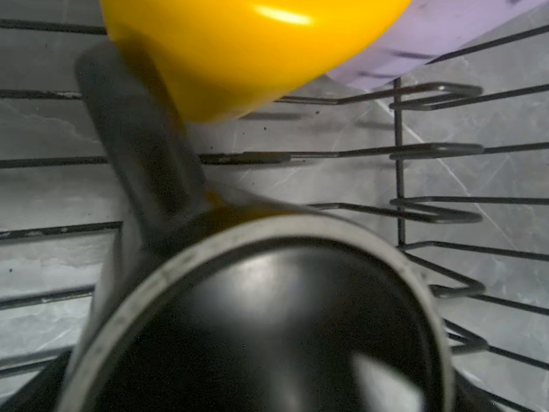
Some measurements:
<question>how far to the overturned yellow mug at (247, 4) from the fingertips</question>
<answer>Around 8.7 cm to the overturned yellow mug at (247, 4).</answer>
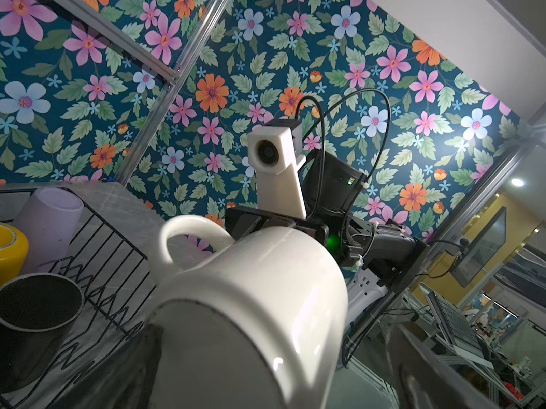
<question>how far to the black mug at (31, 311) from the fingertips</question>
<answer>Around 31.8 cm to the black mug at (31, 311).</answer>
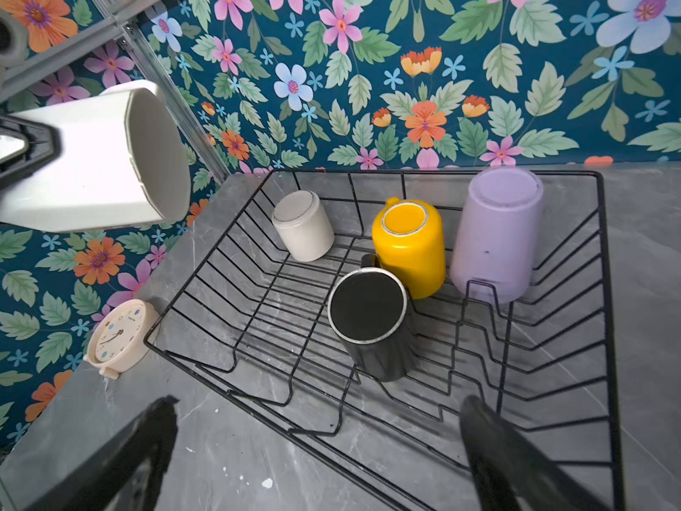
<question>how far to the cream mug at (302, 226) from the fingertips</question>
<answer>Around 34.5 cm to the cream mug at (302, 226).</answer>
